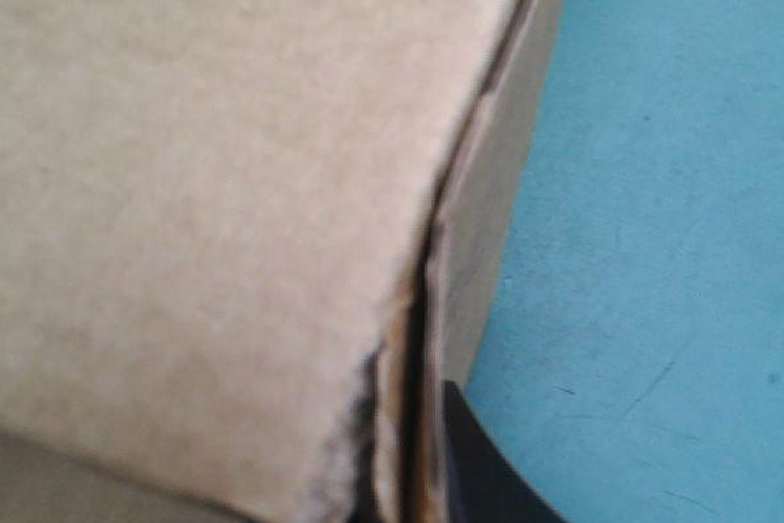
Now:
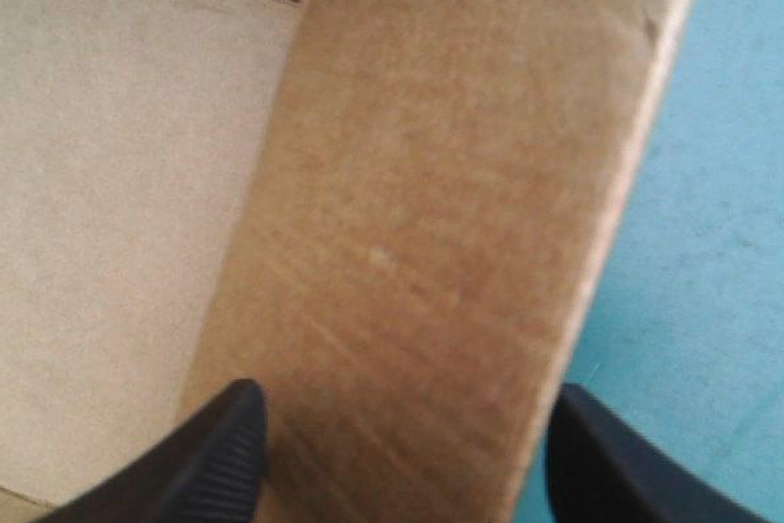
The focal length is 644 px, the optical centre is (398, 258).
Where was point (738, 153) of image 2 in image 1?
out of view
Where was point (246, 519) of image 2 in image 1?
on the gripper
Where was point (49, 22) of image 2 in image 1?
out of view
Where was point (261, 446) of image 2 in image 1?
on the gripper
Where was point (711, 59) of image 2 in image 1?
out of view
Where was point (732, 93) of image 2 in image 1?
out of view
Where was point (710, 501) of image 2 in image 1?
on the gripper
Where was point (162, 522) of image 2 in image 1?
on the gripper
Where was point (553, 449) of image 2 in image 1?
on the gripper
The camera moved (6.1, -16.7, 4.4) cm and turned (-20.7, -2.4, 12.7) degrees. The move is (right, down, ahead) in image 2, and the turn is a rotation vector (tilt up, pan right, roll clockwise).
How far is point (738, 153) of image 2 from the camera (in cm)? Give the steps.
Match in image 1: out of view, so can't triangulate
Estimated depth ~ 17.4 cm
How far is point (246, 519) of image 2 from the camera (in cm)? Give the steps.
Match in image 1: it moves with the camera, so can't triangulate
Estimated depth ~ 11.2 cm
